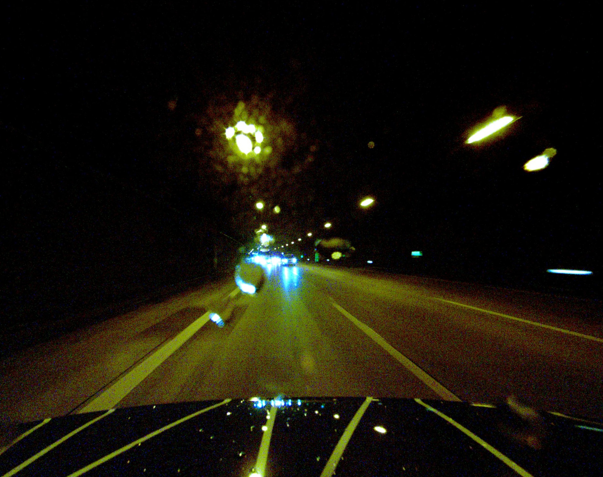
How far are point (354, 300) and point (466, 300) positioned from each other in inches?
141

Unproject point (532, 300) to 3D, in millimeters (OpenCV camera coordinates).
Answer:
(7344, 1988, 9352)

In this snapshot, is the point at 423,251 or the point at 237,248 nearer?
the point at 423,251

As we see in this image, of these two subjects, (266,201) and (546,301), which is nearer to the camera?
(546,301)

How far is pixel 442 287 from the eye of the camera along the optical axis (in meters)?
12.8

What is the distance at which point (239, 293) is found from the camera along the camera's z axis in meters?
12.4

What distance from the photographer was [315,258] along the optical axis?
203ft

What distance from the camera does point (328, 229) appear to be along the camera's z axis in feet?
118

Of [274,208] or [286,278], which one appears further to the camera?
[274,208]

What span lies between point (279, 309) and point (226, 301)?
109 inches

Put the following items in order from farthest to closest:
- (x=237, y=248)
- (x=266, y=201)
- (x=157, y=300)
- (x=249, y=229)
(x=237, y=248)
(x=249, y=229)
(x=266, y=201)
(x=157, y=300)

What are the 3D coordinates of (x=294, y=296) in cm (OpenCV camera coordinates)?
(-28, 235, 1102)

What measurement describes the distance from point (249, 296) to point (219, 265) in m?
16.8

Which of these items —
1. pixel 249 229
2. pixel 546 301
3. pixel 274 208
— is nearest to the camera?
pixel 546 301

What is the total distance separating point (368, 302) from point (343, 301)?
2.69 ft

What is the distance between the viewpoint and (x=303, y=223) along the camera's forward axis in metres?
31.1

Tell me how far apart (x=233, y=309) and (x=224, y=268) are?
22.5m

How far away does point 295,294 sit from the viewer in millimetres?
11790

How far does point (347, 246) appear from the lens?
3966cm

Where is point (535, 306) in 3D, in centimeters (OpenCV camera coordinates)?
(657, 194, 825)

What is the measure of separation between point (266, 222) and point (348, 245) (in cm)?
1372

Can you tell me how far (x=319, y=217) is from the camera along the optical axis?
1127 inches

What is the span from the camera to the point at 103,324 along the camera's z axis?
667cm
